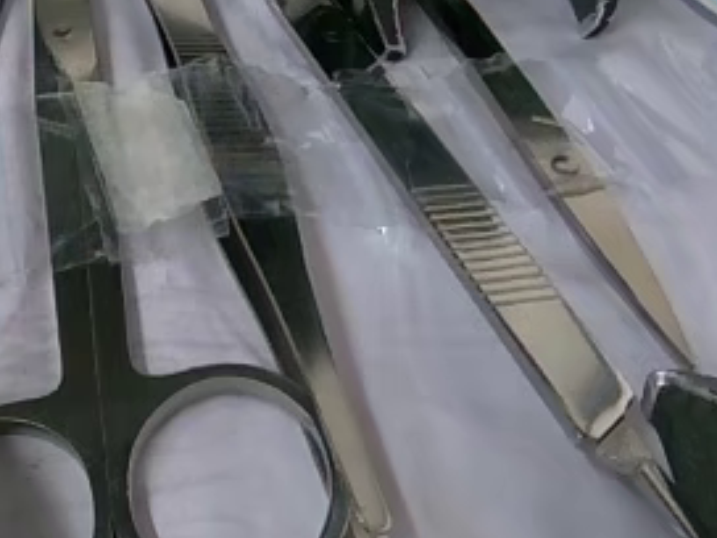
Question: Give me the depth of the point at (633,207). Measure in cm.
Answer: 13.6

Question: closer one? the point at (602,38) / the point at (394,473)
Answer: point at (394,473)

Question: Guess how far the point at (454,236) is from the lens. Measure in cm.
Answer: 12.7

Question: Which object lies further away from the lens, the point at (670,523) or the point at (502,201)?
Answer: point at (502,201)

